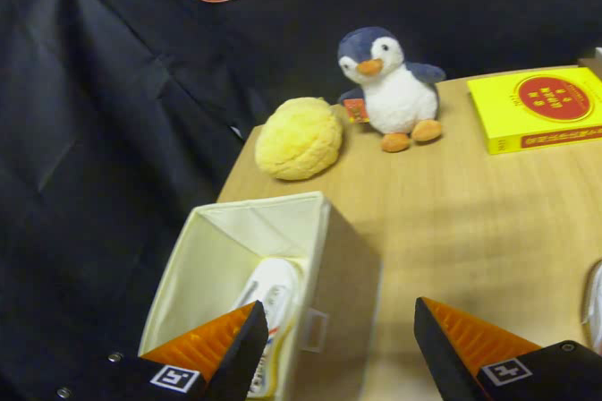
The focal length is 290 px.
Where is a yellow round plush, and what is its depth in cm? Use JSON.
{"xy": [298, 138], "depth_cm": 45.5}
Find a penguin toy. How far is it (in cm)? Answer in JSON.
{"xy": [391, 88], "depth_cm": 41.6}
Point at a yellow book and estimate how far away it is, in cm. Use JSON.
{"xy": [546, 107], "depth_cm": 35.4}
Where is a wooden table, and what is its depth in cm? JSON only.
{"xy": [514, 211], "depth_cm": 32.5}
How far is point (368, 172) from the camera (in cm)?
48.0
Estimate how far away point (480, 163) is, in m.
0.393
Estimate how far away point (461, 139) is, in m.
0.438
